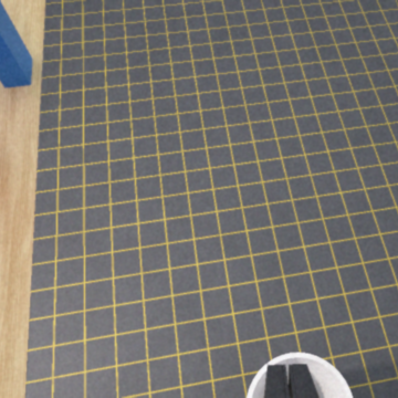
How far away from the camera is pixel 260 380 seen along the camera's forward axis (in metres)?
0.329

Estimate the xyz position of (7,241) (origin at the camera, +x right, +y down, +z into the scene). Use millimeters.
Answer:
(-562, 126, 1392)

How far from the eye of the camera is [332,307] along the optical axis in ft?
1.469

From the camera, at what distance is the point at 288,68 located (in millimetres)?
607

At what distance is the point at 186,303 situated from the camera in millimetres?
465

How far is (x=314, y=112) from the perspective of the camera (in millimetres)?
568

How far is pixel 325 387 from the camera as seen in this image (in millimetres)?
347

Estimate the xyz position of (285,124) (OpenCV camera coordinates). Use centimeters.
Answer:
(11.2, -9.7, 56.2)

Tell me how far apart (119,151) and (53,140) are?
84 millimetres

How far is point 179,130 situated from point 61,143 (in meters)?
0.146

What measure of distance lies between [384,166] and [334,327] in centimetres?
21.1

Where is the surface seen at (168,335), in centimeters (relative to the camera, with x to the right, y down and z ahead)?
(-3.0, 13.7, 45.2)

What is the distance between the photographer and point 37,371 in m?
0.448

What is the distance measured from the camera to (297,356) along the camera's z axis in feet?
1.063

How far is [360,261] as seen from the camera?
46.8 cm
